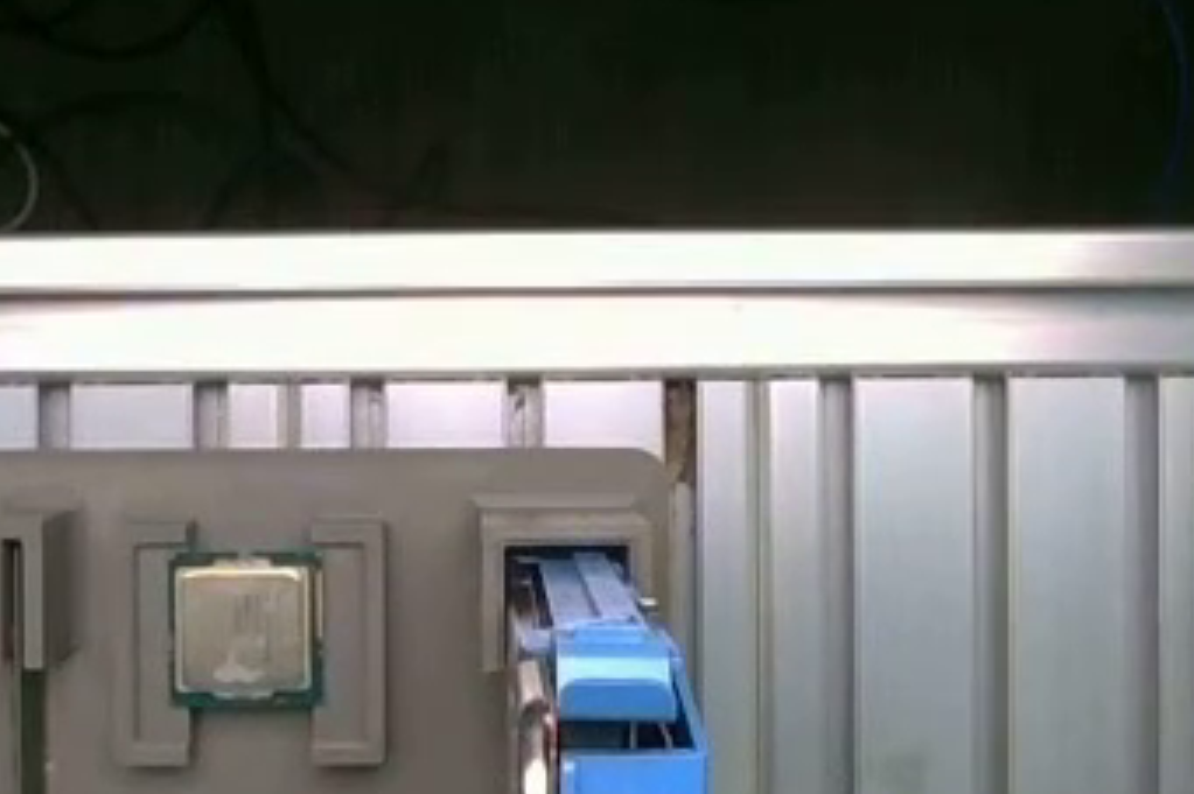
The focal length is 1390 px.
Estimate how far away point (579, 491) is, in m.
0.34
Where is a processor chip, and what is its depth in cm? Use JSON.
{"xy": [243, 641], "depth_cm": 33.2}
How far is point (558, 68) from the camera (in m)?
1.18
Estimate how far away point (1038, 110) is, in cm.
119.3
